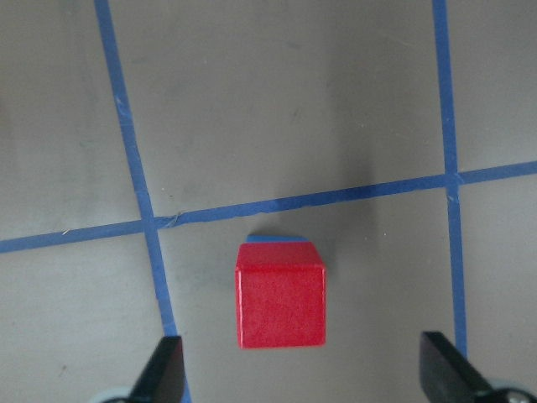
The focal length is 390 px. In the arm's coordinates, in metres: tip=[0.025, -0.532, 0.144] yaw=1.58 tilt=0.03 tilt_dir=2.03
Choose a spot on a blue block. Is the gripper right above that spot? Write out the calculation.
Blue block: at (277, 239)
Where the gripper would land: (290, 300)
Error right in the image ≈ -0.003 m
Error up in the image ≈ 0.015 m
Image right, in the arm's axes = (cos(yaw), sin(yaw)) = (cos(1.58), sin(1.58)) = (-0.009, 1.000)
Image up, in the arm's axes = (-sin(yaw), cos(yaw)) = (-1.000, -0.009)
Move = error right × image right + error up × image up = -0.003 × (-0.009, 1.000) + 0.015 × (-1.000, -0.009) = (-0.015, -0.003) m
Goal = tip + move = (0.025, -0.532) + (-0.015, -0.003) = (0.010, -0.535) m
Distance to move = √((-0.015)² + (-0.003)²) = 0.015 m
Lined up (within 0.02 m)? 0.015 < 0.02, so yes
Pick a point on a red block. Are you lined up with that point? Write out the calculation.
Red block: at (280, 293)
Where the gripper would land: (290, 300)
Error right in the image ≈ -0.005 m
Error up in the image ≈ 0.004 m
Image right, in the arm's axes = (cos(yaw), sin(yaw)) = (cos(1.58), sin(1.58)) = (-0.009, 1.000)
Image up, in the arm's axes = (-sin(yaw), cos(yaw)) = (-1.000, -0.009)
Move = error right × image right + error up × image up = -0.005 × (-0.009, 1.000) + 0.004 × (-1.000, -0.009) = (-0.004, -0.005) m
Goal = tip + move = (0.025, -0.532) + (-0.004, -0.005) = (0.021, -0.537) m
Distance to move = √((-0.004)² + (-0.005)²) = 0.006 m
Lined up (within 0.02 m)? 0.006 < 0.02, so yes
